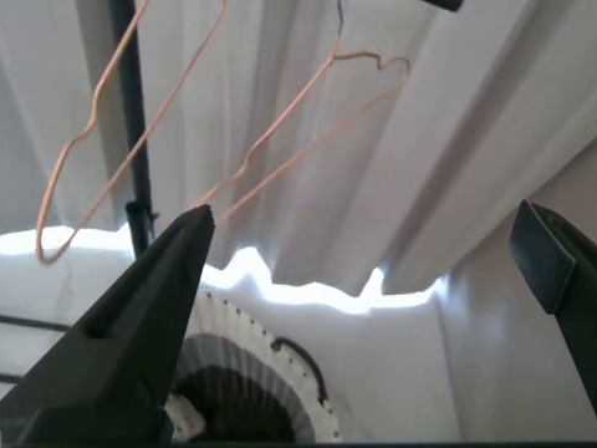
- the spot at (219,347) camera distance: 93.9 cm
- straight-line distance the spot at (106,243) to the spot at (219,347): 59.0 cm
- Euclidean distance the spot at (103,210) to the spot at (159,183): 24.5 cm
- camera proximity the spot at (583,355) vs the spot at (106,243): the spot at (583,355)
- the spot at (258,398) distance from viewpoint: 101.8 cm
- point-to-point distance the spot at (583,355)–the spot at (76,29): 92.5 cm
